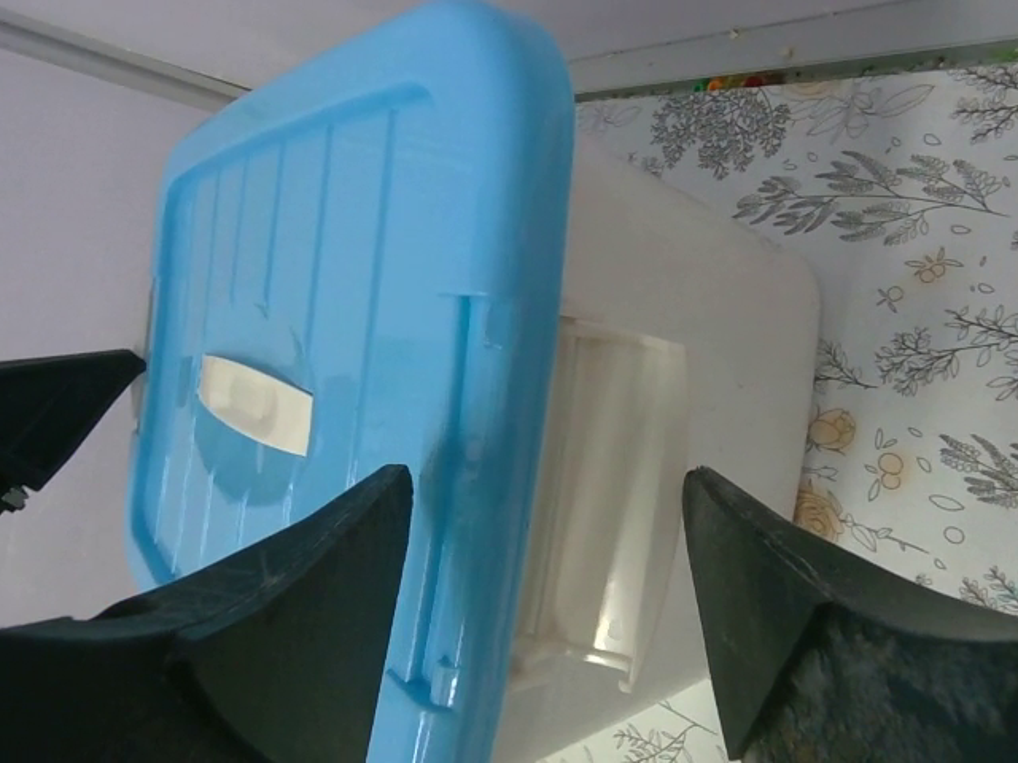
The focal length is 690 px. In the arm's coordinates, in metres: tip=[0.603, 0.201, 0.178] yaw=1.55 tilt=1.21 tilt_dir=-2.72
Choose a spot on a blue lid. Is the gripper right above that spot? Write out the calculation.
Blue lid: at (363, 199)
Where the gripper would land: (546, 473)
Gap right in the picture: about -0.057 m
Gap up in the picture: about 0.076 m
Picture right, in the arm's axes = (cos(yaw), sin(yaw)) = (cos(1.55), sin(1.55)) = (0.021, 1.000)
Picture up, in the arm's axes = (-sin(yaw), cos(yaw)) = (-1.000, 0.021)
Move = gap right * picture right + gap up * picture up = -0.057 * (0.021, 1.000) + 0.076 * (-1.000, 0.021) = (-0.077, -0.055) m
Target = tip + move = (0.603, 0.201) + (-0.077, -0.055) = (0.526, 0.146) m
Distance to move = sqrt((-0.077)^2 + (-0.055)^2) = 0.095 m
Lined up (within 0.02 m)? 0.095 >= 0.02, so no
